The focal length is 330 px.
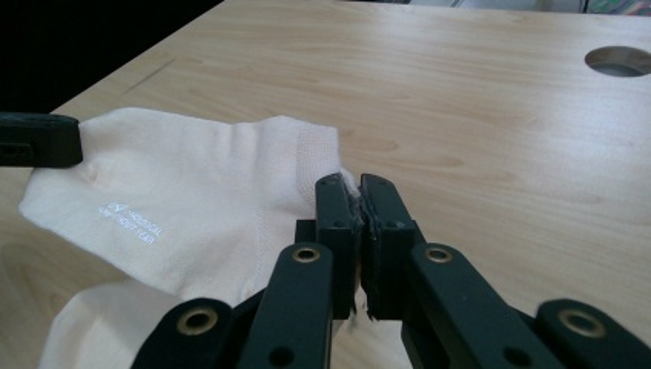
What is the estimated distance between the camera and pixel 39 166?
17.2 cm

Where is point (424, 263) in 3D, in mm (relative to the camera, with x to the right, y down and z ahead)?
(20, 16, 69)

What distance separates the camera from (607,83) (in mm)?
265

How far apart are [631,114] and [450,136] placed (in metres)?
0.126

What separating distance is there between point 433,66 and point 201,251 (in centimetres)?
28.6

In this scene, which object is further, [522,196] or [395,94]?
[395,94]

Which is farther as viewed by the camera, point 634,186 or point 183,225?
point 634,186

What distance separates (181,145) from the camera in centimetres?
17.0

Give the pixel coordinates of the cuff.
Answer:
(349, 188)

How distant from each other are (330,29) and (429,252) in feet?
1.328

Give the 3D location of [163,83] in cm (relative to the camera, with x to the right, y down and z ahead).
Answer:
(-19.9, -12.4, 40.9)

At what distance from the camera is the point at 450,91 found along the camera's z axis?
0.969 feet

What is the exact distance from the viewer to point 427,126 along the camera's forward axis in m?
0.272

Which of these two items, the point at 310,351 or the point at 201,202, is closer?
the point at 310,351

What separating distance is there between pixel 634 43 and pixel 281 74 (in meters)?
0.328

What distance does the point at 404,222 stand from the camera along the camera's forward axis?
0.079 m

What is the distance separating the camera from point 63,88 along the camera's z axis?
0.524 metres

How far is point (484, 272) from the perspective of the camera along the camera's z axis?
186 mm
